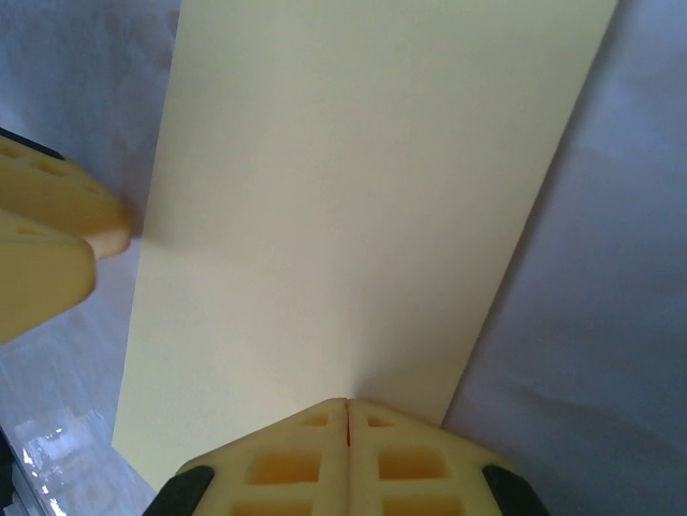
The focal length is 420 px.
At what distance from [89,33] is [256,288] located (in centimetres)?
11.1

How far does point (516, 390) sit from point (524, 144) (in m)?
0.041

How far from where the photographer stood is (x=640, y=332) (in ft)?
0.197

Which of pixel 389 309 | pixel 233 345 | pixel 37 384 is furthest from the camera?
pixel 37 384

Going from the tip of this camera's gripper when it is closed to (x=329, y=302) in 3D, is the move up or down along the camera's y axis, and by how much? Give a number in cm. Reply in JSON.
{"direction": "up", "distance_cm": 2.6}

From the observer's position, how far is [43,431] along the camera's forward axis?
0.236m

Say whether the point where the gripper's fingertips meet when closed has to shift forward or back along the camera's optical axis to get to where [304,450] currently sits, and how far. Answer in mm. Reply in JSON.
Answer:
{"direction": "back", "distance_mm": 23}

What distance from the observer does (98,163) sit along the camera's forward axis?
15.1 cm

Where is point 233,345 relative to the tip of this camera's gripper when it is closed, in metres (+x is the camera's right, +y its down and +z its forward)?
(-0.031, -0.012, 0.024)

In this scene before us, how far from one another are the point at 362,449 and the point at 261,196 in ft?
0.204

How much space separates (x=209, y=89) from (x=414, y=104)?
0.060 metres

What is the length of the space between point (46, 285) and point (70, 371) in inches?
4.98

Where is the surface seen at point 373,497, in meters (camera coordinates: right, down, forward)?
(0.004, 0.032, 0.057)

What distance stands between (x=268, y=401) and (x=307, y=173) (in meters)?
0.060

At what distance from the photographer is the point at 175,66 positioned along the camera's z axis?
11.6 cm

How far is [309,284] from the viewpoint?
0.097 meters

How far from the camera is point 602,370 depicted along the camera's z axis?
0.208 feet

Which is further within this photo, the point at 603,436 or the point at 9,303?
the point at 9,303

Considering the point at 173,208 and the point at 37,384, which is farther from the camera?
the point at 37,384

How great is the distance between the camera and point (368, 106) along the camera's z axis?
0.081 meters

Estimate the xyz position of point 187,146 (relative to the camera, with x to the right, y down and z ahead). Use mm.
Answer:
(-44, -32, 118)

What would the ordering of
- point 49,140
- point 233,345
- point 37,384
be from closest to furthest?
point 233,345 < point 49,140 < point 37,384

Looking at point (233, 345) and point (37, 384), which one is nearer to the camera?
point (233, 345)

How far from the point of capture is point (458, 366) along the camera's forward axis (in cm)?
7.8

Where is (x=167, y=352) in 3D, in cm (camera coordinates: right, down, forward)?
(-5.8, 3.0, 14.0)

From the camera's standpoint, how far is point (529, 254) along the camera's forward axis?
0.068 meters

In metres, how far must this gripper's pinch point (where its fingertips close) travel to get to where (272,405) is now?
0.026
